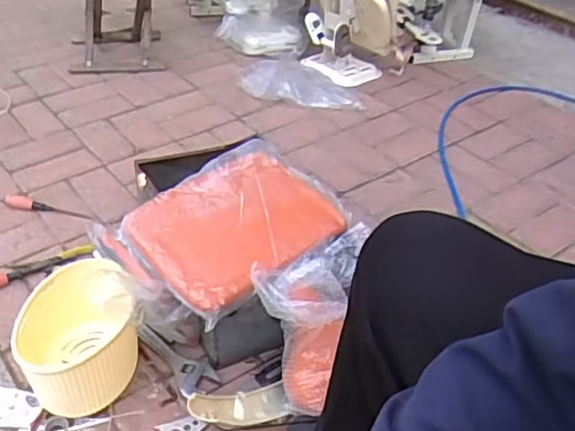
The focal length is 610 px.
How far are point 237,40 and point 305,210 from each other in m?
1.025

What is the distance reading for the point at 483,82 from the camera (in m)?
1.720

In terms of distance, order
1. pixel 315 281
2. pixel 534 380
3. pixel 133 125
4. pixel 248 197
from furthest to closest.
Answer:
pixel 133 125, pixel 248 197, pixel 315 281, pixel 534 380

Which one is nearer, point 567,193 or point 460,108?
point 567,193

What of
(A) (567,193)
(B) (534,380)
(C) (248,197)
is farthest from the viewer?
(A) (567,193)

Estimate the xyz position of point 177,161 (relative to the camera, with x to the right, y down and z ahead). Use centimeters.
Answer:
(-21.5, -10.6, 117.2)

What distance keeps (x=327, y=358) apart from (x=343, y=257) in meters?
0.157

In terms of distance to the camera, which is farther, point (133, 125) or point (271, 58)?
point (271, 58)

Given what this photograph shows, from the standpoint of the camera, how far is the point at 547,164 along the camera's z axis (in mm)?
1471

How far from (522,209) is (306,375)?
27.49 inches

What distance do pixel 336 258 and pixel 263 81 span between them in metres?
0.862

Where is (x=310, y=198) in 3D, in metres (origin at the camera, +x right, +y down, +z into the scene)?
(0.036, -0.028, 1.004)

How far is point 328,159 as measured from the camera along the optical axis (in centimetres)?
145.3

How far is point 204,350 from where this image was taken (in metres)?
1.017

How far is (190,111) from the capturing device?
161.1 centimetres

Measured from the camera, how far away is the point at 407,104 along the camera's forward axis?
164.9 cm

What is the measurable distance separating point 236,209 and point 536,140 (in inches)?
34.75

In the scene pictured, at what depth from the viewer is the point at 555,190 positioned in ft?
4.562

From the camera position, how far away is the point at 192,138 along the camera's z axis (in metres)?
1.517

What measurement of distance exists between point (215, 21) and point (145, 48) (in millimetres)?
303

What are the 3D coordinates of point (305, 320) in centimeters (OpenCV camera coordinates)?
(2.4, 15.0, 86.2)

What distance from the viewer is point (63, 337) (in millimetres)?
979

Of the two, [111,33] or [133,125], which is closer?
[133,125]
